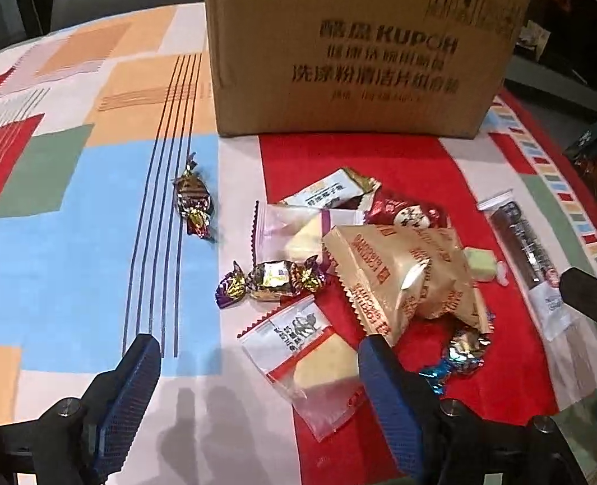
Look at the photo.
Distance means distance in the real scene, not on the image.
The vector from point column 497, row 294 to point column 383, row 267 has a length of 9.5cm.
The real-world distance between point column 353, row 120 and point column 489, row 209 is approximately 12.1cm.
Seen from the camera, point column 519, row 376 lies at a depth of 15.6cm.
